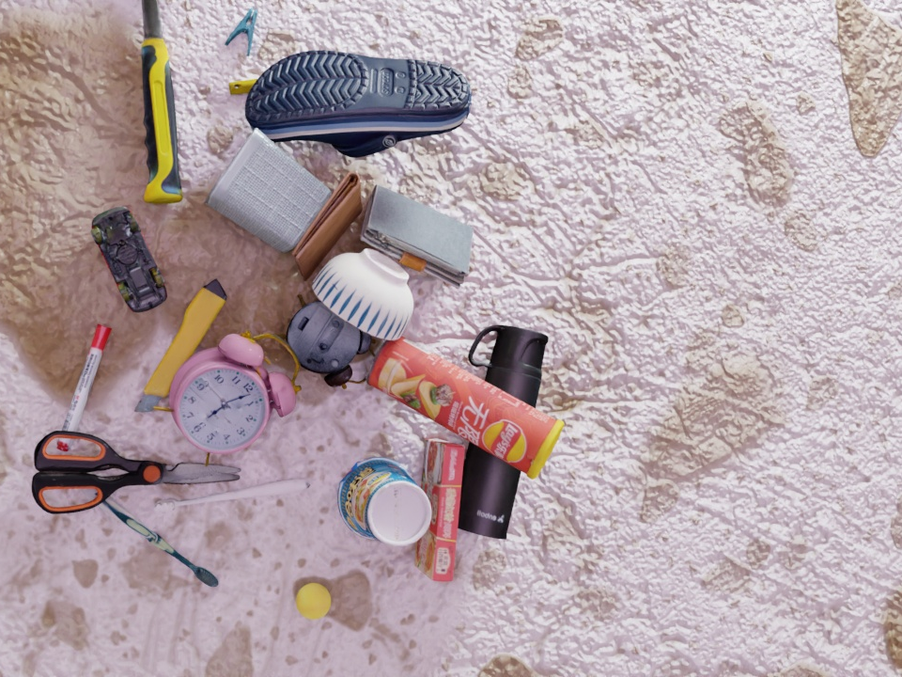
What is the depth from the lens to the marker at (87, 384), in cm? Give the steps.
Edges: (104, 325), (69, 431)
Actual size across the line of sight ≈ 12.4 cm
Size in pixels = √((104 - 69)² + (431 - 325)²) = 112 px
Focal length ≈ 860 px
Depth = focal length · actual size / size in pixels = 860 · 12.4 / 112 = 95.2 cm
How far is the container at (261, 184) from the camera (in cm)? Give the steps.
Edges: (229, 165), (312, 223)
Actual size across the line of sight ≈ 11.4 cm
Size in pixels = √((312 - 229)² + (223 - 165)²) = 101 px
Depth = focal length · actual size / size in pixels = 860 · 11.4 / 101 = 97.1 cm
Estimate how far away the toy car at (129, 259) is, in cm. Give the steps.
Edges: (106, 211), (153, 308)
Actual size across the line of sight ≈ 12.0 cm
Size in pixels = √((153 - 106)² + (308 - 211)²) = 108 px
Depth = focal length · actual size / size in pixels = 860 · 12.0 / 108 = 95.6 cm
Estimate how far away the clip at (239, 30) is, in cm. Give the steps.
Edges: (252, 7), (247, 56)
Actual size across the line of sight ≈ 5.6 cm
Size in pixels = √((252 - 247)² + (56 - 7)²) = 49 px
Depth = focal length · actual size / size in pixels = 860 · 5.6 / 49 = 98.3 cm
